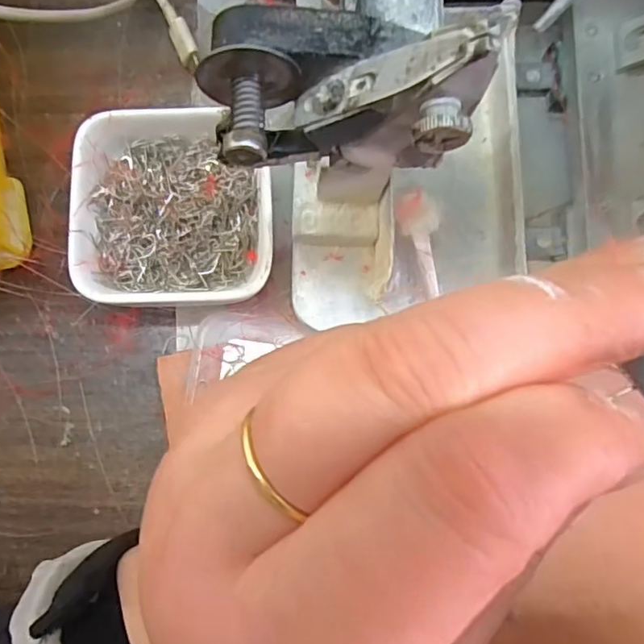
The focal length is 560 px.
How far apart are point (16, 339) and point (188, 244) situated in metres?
0.090

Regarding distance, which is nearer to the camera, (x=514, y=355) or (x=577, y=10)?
(x=514, y=355)

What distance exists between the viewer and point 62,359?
0.785 feet

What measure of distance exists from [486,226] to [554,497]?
7.02 inches

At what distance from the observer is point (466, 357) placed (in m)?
0.075

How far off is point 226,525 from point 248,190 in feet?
0.576

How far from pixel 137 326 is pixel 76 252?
4.3 centimetres

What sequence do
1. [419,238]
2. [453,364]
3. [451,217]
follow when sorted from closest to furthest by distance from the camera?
[453,364] < [419,238] < [451,217]

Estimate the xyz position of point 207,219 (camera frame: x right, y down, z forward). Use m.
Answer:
(-0.048, -0.043, 0.231)

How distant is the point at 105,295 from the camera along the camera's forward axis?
215 millimetres

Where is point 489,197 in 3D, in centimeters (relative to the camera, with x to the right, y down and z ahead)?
(6.8, -5.2, 23.7)

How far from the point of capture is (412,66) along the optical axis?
0.113m

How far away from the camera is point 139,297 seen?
0.219 meters

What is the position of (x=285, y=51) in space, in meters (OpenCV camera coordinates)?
(-0.008, -0.058, 0.118)

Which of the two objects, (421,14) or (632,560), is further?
(632,560)

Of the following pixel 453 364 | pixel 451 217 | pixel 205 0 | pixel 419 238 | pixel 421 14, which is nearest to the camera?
pixel 453 364

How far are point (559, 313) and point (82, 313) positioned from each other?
0.706 feet

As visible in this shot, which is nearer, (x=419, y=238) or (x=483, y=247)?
(x=419, y=238)

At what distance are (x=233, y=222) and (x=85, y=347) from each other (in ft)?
0.285

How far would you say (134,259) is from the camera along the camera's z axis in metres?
0.230

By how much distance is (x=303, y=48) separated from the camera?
4.70 inches

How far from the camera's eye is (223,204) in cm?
23.0

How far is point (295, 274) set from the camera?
22.9cm
